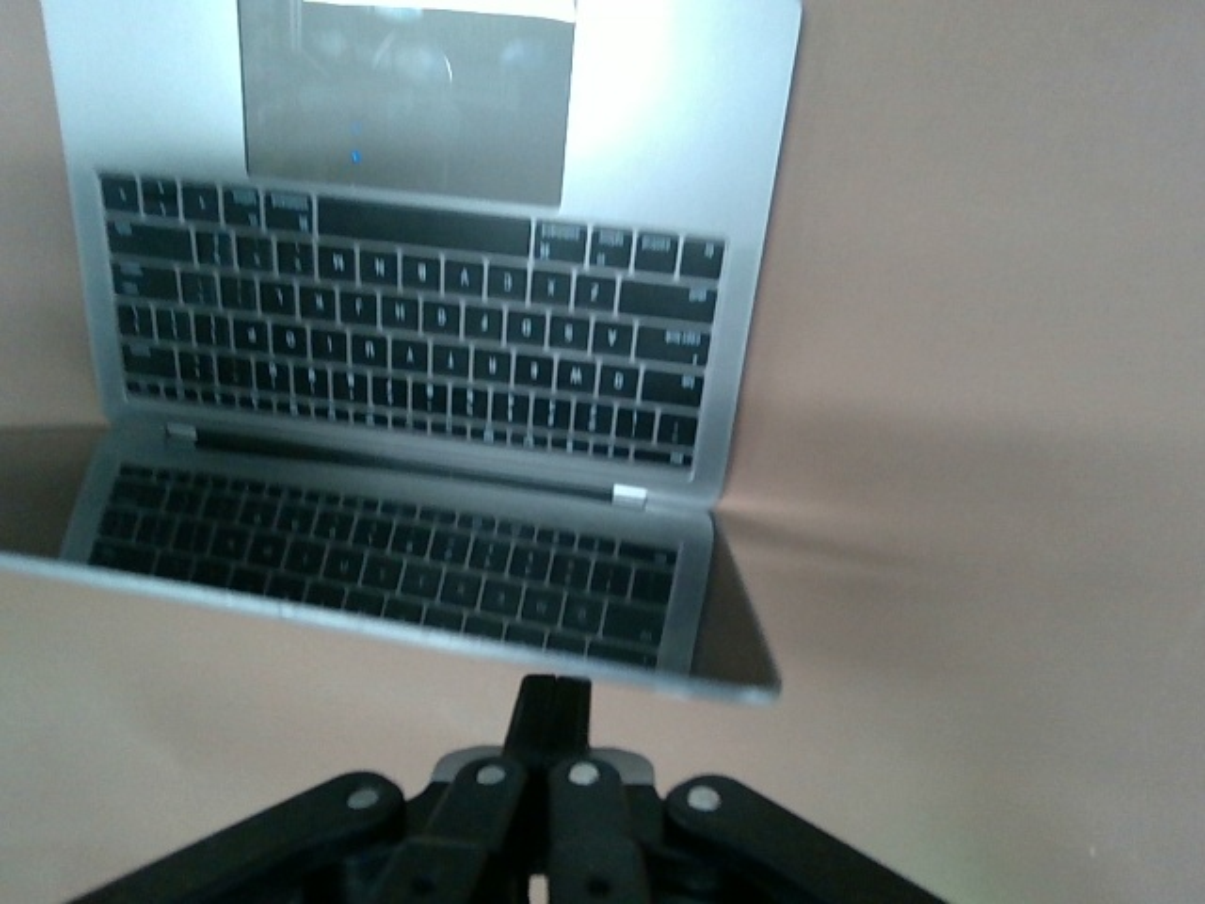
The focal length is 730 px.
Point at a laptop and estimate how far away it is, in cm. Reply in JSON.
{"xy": [420, 258], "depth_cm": 31.1}
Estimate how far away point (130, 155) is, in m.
0.313
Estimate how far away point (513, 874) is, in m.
0.112
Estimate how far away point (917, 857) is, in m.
0.398
